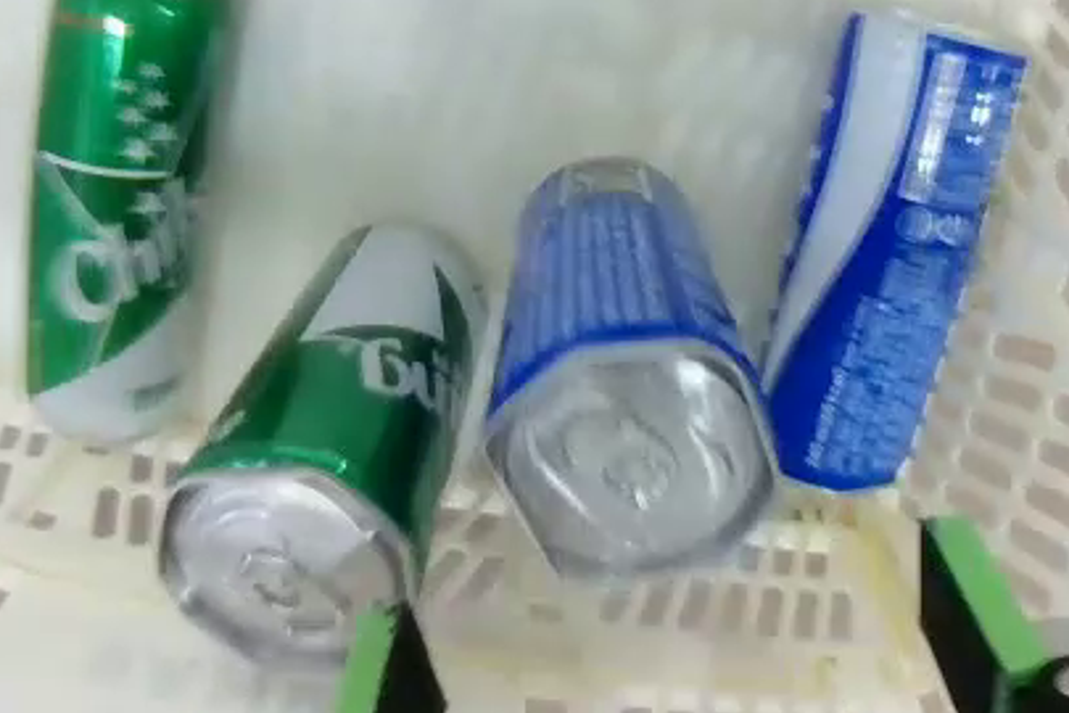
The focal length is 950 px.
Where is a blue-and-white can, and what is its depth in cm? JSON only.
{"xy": [896, 246], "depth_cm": 24.2}
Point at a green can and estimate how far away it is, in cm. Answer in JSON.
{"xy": [117, 199], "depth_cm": 22.0}
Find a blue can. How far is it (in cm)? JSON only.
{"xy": [618, 365], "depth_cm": 15.4}
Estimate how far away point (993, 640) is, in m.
0.105
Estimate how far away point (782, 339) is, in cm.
26.3
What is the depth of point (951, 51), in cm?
22.4
